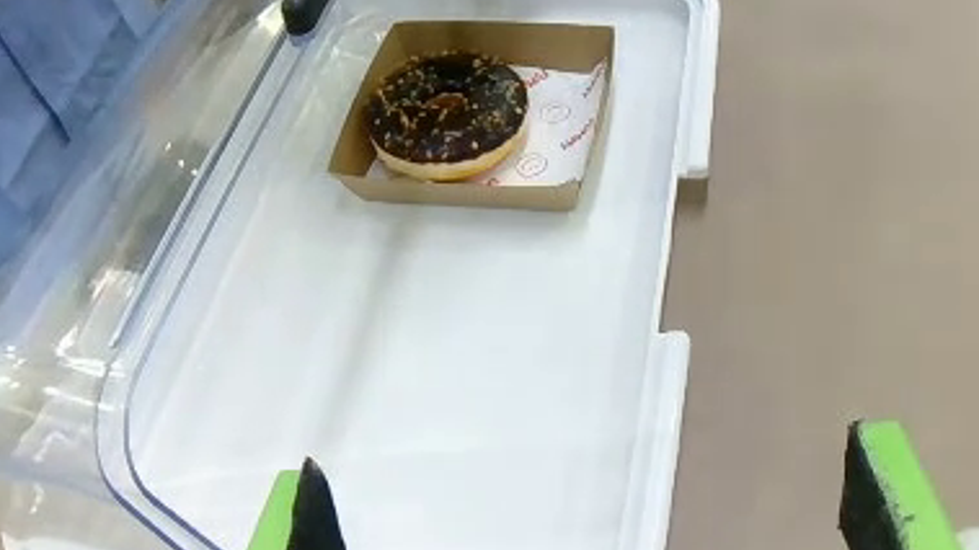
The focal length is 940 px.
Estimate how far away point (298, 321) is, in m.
0.475
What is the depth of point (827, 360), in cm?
42.0
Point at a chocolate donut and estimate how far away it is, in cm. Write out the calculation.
Location: (450, 109)
Endpoints: (368, 116), (525, 116)
Apparent size = 525 - 368 = 157 px
Actual size: about 9.0 cm
Distance from the camera = focal length * actual size / apparent size = 940 * 9.0 / 157 = 53.9 cm
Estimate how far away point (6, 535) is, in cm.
38.9
